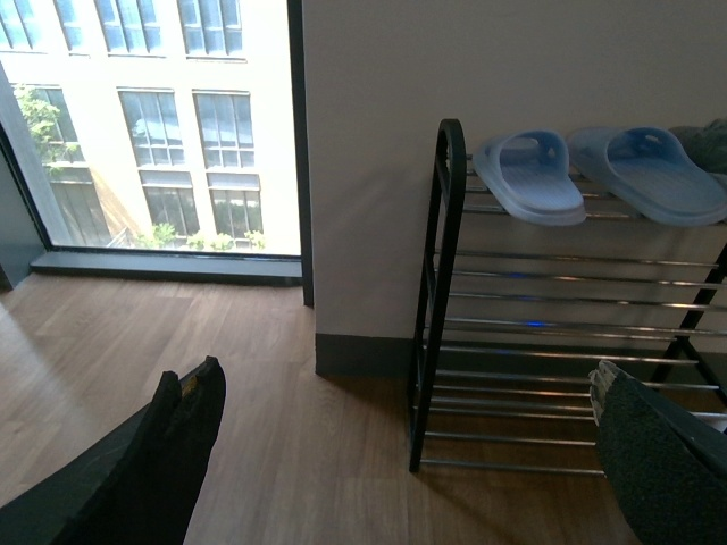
> Please tell me the depth of the surface at column 110, row 50 as seen from the camera.
103.4 centimeters
> Range to the surface at column 690, row 500?
7.2 centimeters
> distance the surface at column 690, row 500 and the surface at column 342, row 528
67.8 centimeters
